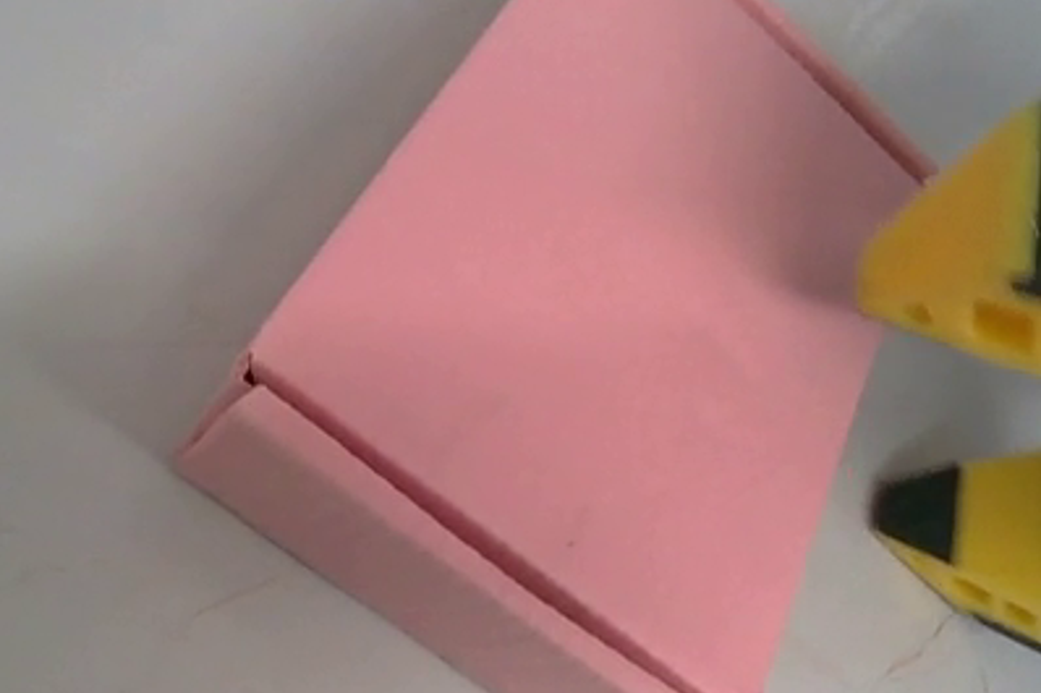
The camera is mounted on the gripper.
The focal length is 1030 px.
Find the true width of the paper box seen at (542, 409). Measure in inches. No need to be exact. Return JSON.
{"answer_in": 4}
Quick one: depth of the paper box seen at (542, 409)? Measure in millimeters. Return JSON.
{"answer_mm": 166}
